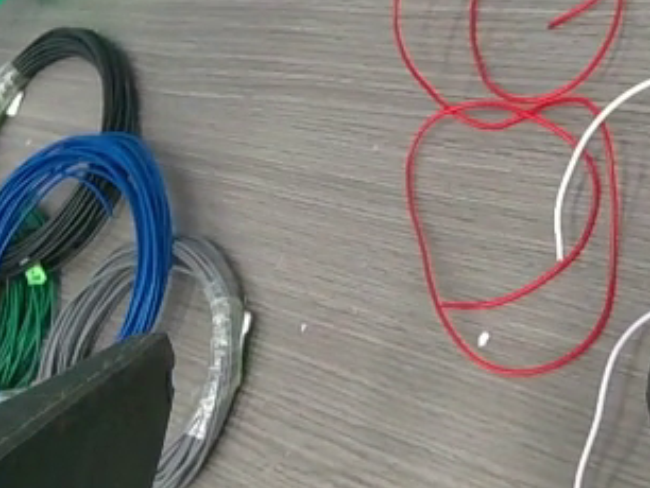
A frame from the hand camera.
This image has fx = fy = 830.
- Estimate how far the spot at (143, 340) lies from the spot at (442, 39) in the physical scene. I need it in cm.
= 22.9
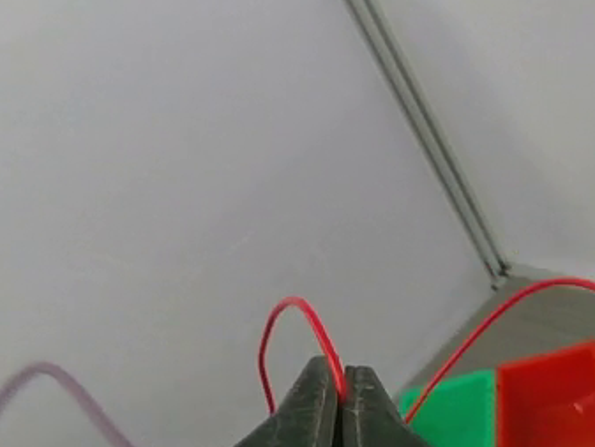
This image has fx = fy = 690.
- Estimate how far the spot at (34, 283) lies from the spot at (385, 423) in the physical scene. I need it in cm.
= 74.3
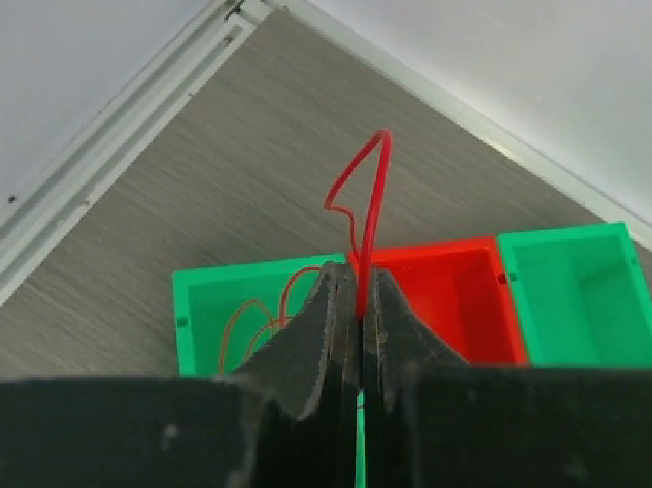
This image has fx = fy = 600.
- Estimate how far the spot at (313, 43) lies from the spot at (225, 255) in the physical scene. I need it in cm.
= 23.2
